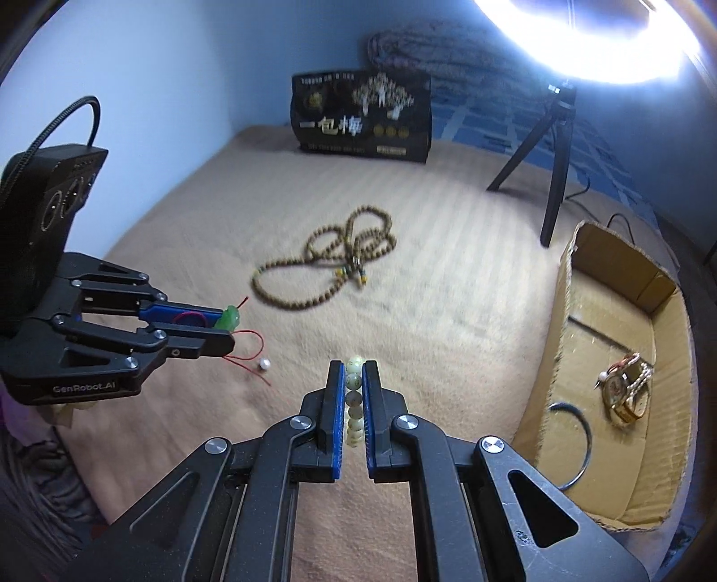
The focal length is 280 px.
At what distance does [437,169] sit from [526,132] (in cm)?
44.3

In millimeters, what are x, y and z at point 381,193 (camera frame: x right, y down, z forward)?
(38, -138, 348)

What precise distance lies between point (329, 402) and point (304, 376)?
0.13 m

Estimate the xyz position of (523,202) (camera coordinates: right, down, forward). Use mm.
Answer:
(243, -136, 322)

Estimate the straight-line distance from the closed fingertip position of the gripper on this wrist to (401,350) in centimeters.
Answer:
9.4

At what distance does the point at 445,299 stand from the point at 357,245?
0.11 meters

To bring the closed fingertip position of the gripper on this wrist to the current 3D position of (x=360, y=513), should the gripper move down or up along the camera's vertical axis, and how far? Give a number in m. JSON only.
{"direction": "down", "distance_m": 0.110}

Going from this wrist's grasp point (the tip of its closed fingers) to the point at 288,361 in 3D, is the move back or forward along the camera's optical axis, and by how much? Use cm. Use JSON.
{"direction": "forward", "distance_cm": 9.0}

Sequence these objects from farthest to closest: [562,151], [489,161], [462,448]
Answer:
[489,161] > [562,151] > [462,448]

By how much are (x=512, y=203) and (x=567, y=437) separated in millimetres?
302

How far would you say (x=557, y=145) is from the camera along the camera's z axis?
0.709ft

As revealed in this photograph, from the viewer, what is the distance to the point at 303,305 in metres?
0.25

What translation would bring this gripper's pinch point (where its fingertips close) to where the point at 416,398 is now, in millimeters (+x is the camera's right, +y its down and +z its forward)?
(46, 38, 61)

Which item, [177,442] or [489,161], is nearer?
[177,442]

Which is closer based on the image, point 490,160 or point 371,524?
point 371,524

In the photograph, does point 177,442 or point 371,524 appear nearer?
point 371,524

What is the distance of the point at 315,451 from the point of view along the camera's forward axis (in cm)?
7.1

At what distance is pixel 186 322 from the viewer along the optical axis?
0.490ft

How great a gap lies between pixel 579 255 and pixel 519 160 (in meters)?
0.15

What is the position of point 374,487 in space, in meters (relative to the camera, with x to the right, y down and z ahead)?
(0.015, 0.130, 0.155)

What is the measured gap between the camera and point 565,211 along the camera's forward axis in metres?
0.30

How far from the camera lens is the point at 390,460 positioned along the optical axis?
0.07 m

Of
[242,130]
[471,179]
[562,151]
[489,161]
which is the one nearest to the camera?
[562,151]

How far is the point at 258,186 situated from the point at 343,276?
25.0 centimetres

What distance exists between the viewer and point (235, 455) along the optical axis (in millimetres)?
66

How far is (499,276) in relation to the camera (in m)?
0.25

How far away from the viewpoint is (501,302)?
23.0cm
